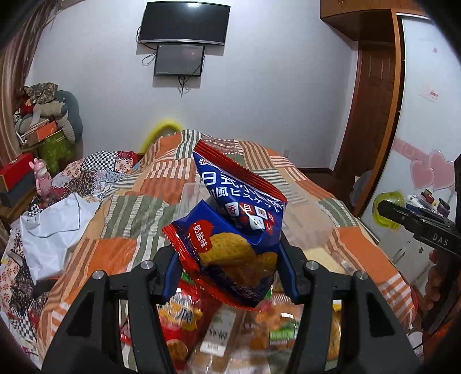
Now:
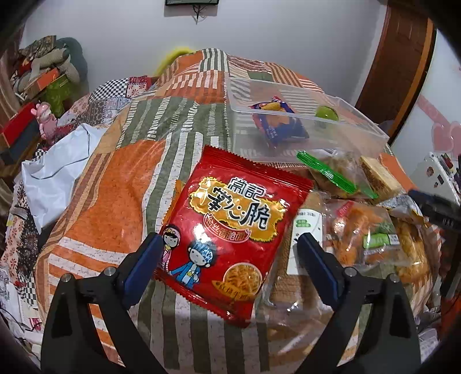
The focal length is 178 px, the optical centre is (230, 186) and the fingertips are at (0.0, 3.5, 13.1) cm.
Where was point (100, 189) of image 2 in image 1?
[88, 270]
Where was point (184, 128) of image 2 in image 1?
[151, 231]
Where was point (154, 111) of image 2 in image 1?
[130, 209]
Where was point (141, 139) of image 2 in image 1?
[119, 235]
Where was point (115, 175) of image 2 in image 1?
[100, 262]
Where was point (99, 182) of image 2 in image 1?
[88, 264]
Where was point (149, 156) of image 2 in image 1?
[124, 252]
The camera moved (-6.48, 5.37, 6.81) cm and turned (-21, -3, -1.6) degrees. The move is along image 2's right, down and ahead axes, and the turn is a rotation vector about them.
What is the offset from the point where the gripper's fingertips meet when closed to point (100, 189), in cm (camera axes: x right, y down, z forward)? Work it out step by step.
In image 1: (88, 270)
Lens distortion: too large to triangulate
Depth ~ 20.7 cm
Right of the camera ~ -19.0 cm
Down from the camera ~ 0.5 cm
From the fingertips = (right, down, depth) - fingertips = (-19.0, 0.5, 20.7) - (0.0, 3.5, 13.1) = (-19.0, -3.0, 7.6) cm
Would the fingertips close on that exact spot? no
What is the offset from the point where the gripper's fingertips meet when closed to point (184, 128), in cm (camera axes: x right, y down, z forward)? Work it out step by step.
In image 1: (151, 231)
Lens distortion: too large to triangulate
Depth ~ 25.4 cm
Right of the camera ~ -7.0 cm
Down from the camera ~ -8.8 cm
From the fingertips = (right, down, depth) - fingertips = (-7.0, -8.8, 25.4) - (0.0, 3.5, 13.1) = (-7.0, -12.3, 12.3) cm
Would the fingertips close on that exact spot? no
